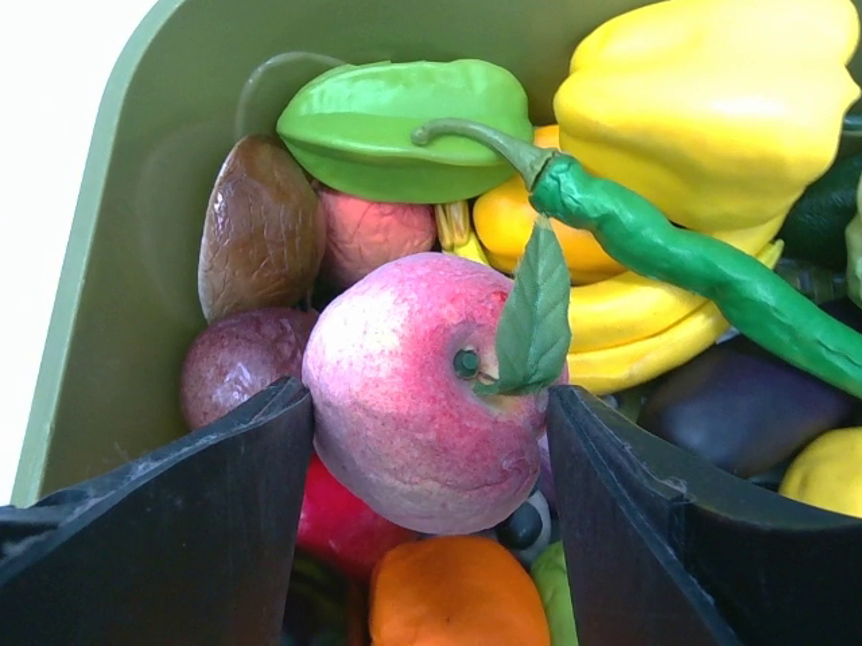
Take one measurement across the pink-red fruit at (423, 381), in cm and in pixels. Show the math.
Real size ~ 6.7 cm
Edges: (401, 258), (451, 535)
Apparent size = sqrt((451 - 401)**2 + (535 - 258)**2) = 281 px
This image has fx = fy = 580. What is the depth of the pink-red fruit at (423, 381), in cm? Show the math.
Depth = focal length * real size / apparent size = 580 * 6.7 / 281 = 13.8 cm
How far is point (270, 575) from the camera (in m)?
0.11
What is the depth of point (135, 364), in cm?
18.1
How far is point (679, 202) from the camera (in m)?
0.20
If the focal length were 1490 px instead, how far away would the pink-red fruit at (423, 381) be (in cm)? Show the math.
Depth = focal length * real size / apparent size = 1490 * 6.7 / 281 = 35.5 cm
